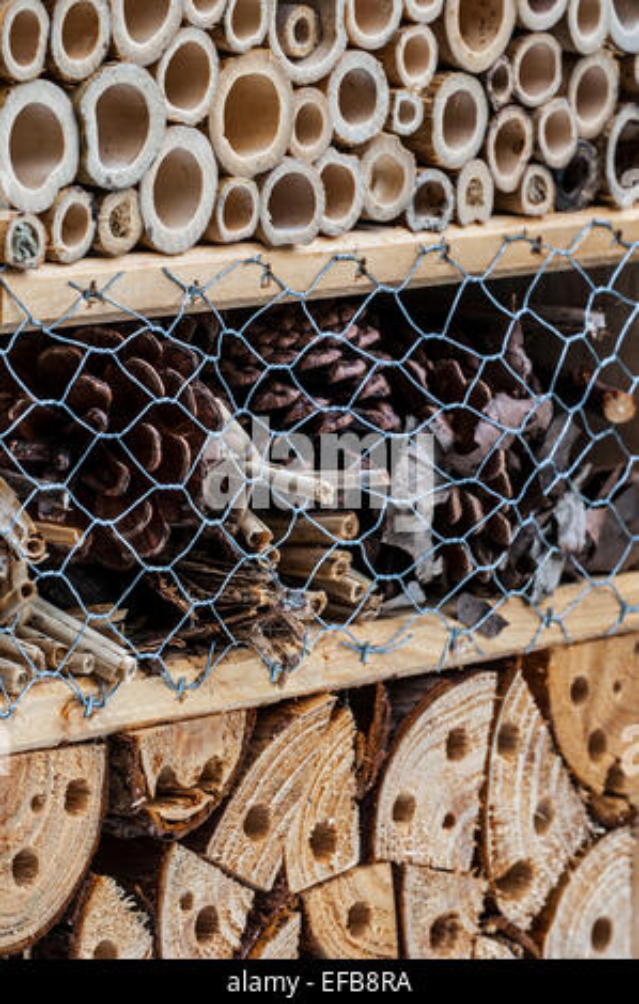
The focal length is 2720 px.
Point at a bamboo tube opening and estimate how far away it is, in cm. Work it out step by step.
Pixel: (189, 75)
Opposite edges: (184, 124), (193, 28)
Apparent size = sqrt((193 - 184)**2 + (124 - 28)**2) = 96 px
True size ~ 2.2 cm
Depth = focal length * true size / apparent size = 2720 * 2.2 / 96 = 62.3 cm
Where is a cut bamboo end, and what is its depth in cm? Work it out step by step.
Pixel: (118, 124)
Opposite edges: (112, 189), (127, 65)
Apparent size = sqrt((127 - 112)**2 + (189 - 65)**2) = 125 px
True size ~ 2.8 cm
Depth = focal length * true size / apparent size = 2720 * 2.8 / 125 = 60.9 cm
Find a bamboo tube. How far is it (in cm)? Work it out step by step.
Pixel: (178, 191)
Opposite edges: (165, 253), (193, 129)
Apparent size = sqrt((193 - 165)**2 + (253 - 129)**2) = 127 px
True size ~ 2.9 cm
Depth = focal length * true size / apparent size = 2720 * 2.9 / 127 = 62.1 cm
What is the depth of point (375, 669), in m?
0.680
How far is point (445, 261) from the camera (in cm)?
67.7
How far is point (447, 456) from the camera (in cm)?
70.6
